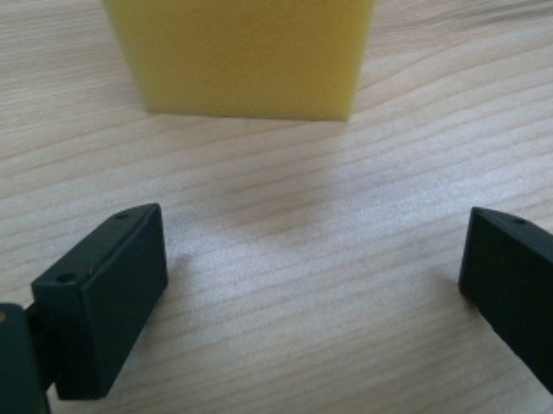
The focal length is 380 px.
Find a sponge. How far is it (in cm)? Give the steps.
Location: (244, 51)
Edges: (125, 57), (362, 57)
Size in pixels = 362 - 125 = 237 px
Physical size ≈ 6.7 cm
Distance from the camera = focal length · physical size / size in pixels = 380 · 6.7 / 237 = 10.7 cm
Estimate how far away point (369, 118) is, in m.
0.13
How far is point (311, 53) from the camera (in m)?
0.10
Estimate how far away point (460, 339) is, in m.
0.10
